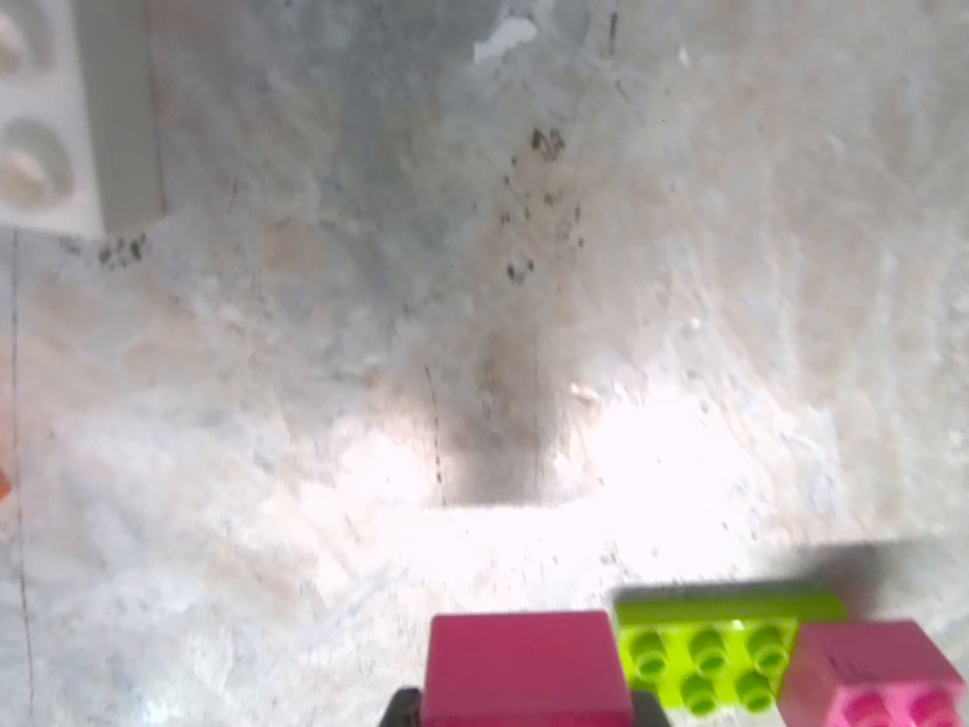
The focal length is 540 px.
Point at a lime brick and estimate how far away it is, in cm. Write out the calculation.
Position in the image: (704, 645)
Edges: (728, 590), (737, 704)
Span in the image = √((737 - 728)² + (704 - 590)²) = 114 px
True span ≈ 3.3 cm
Distance from the camera = focal length · true span / span in the image = 540 · 3.3 / 114 = 15.6 cm
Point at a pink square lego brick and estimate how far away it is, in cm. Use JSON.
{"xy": [871, 696], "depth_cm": 13.5}
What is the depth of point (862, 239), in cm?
11.3
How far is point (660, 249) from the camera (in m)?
0.11
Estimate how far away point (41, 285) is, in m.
0.11
